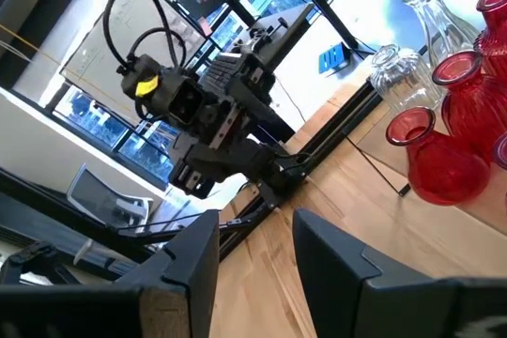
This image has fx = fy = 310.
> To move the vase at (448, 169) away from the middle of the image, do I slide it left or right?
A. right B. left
A
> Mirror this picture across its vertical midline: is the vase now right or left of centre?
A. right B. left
B
